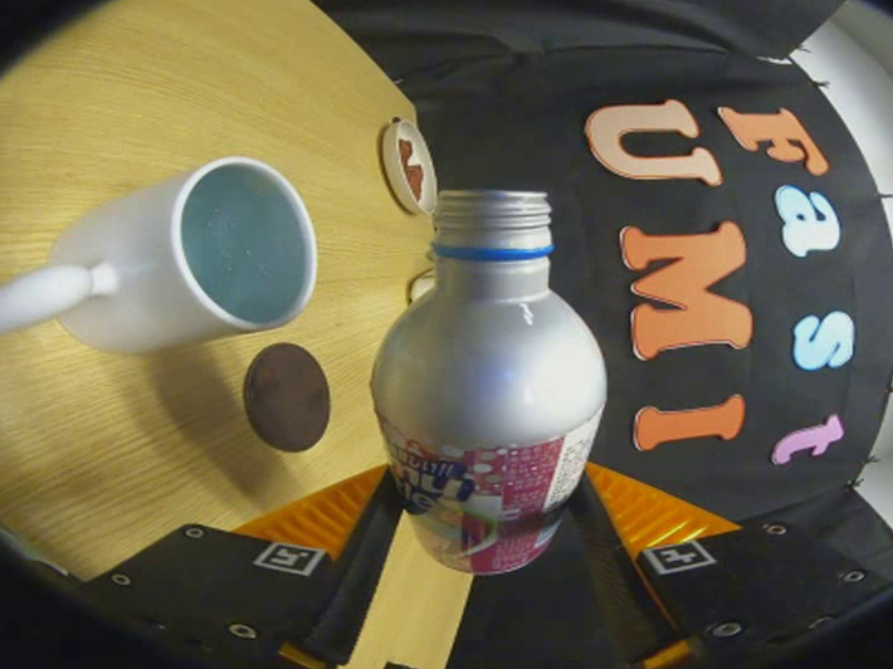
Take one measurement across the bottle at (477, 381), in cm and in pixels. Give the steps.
True size ≈ 5.8 cm
Edge pixels: (375, 411), (599, 347)
Size in the image = √((599 - 375)² + (411 - 347)²) = 233 px
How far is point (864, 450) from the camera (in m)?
0.744
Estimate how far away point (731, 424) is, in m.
0.774
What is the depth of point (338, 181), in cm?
39.8
